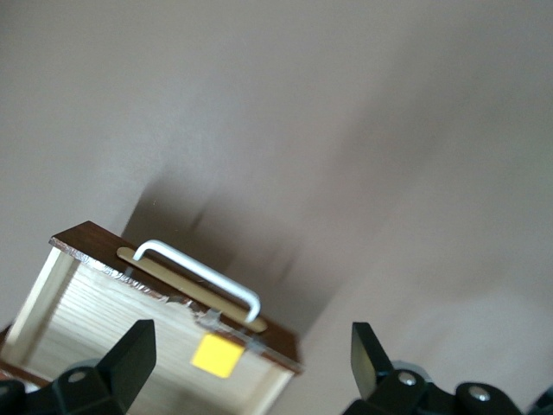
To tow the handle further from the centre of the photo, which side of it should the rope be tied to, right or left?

Left.

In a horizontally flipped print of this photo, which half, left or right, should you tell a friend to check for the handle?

Right.

